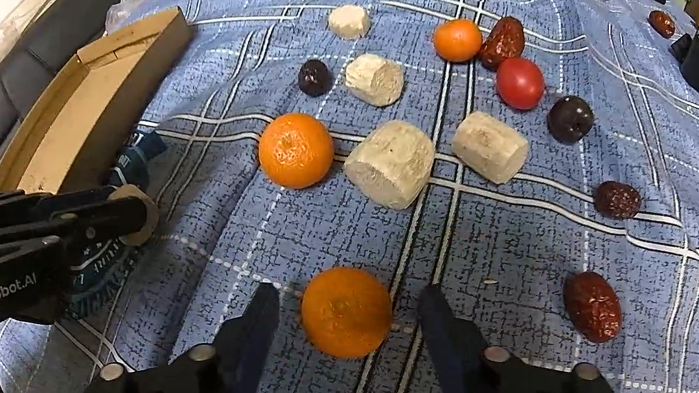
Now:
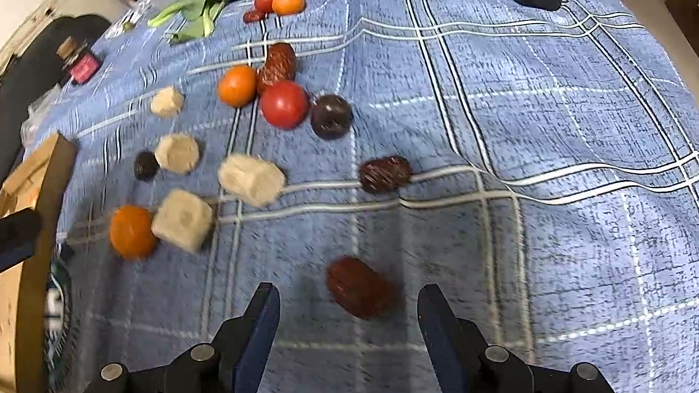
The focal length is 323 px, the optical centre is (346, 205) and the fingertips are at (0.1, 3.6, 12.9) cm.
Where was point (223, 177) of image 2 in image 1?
[471, 132]
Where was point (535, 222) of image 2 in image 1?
out of view
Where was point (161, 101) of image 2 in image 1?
[348, 16]
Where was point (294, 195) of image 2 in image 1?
[532, 186]
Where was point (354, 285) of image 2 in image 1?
[612, 308]
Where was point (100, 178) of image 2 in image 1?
[230, 73]
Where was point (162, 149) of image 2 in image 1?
[365, 66]
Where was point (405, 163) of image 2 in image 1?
[638, 198]
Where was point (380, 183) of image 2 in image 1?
[618, 208]
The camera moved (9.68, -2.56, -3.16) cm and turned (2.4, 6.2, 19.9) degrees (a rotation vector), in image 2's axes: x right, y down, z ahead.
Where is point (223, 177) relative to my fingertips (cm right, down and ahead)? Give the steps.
In image 1: (471, 132)
Lens distortion: small
Corrected for the turn = (471, 132) rotated by (-2.4, -6.2, -19.9) degrees = (404, 117)
Parallax in x = 404 − 223 = 181 px
Pixels from centre = 404 − 346 = 58 px
Depth = (focal length × move right − pixels from centre × move ahead) / parallax = (323 × 9.68 − 58 × (-3.16)) / 181 = (3126.64 − (-183.28)) / 181 = 3309.92 / 181 = 18.3 cm
Right of the camera ≈ -7.3 cm
Down from the camera ≈ -1.7 cm
From the fingertips = (right, down, depth) − fingertips = (-7.3, -1.7, 18.3) − (0.1, 3.6, 12.9) = (-7.4, -5.3, 5.4) cm
Between the fingers? no
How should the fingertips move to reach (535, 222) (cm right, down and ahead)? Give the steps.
In image 1: out of view, so can't triangulate
Estimated depth ≈ 13.6 cm
Right of the camera ≈ 9.1 cm
Down from the camera ≈ 0.8 cm
From the fingertips = (right, down, depth) − fingertips = (9.1, 0.8, 13.6) − (0.1, 3.6, 12.9) = (9.0, -2.8, 0.7) cm
Between the fingers? no
